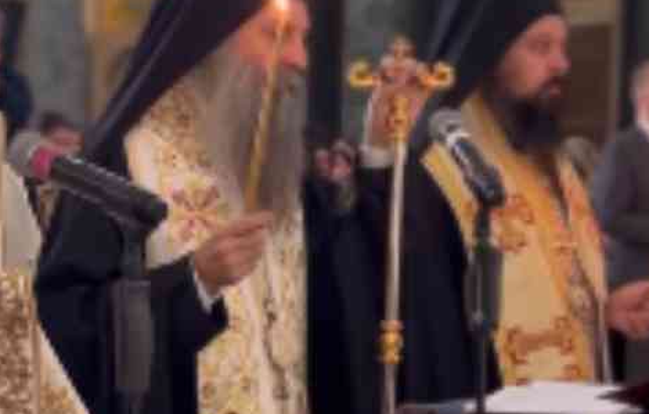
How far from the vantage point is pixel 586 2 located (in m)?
17.7

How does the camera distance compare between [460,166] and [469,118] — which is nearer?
[460,166]

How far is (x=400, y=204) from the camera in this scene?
368cm

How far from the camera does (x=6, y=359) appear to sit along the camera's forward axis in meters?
2.26

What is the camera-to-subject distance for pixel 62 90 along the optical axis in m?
13.4

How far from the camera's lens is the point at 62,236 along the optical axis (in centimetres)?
342

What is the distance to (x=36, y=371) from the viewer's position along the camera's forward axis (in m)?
2.30

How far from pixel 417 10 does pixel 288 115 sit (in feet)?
45.2

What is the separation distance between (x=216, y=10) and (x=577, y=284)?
1376 millimetres

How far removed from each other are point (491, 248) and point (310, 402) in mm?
829

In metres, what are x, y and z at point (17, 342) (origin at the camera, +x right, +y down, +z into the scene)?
(-0.38, 0.17, 2.26)

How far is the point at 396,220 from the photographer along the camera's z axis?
352cm

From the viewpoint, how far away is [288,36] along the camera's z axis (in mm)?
3478

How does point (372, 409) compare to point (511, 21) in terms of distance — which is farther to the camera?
point (511, 21)

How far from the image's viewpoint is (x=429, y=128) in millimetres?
3749

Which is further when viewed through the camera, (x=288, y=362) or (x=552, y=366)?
(x=552, y=366)

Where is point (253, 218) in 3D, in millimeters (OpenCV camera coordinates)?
(-118, 19, 3038)

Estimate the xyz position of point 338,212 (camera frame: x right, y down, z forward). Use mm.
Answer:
(29, 12, 3856)

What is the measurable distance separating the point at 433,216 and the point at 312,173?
307mm

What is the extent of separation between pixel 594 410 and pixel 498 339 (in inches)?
55.3

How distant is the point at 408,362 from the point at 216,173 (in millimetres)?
661

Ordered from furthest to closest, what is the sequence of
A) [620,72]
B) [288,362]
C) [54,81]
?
1. [620,72]
2. [54,81]
3. [288,362]

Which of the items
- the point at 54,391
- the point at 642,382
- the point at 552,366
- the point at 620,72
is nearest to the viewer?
the point at 54,391
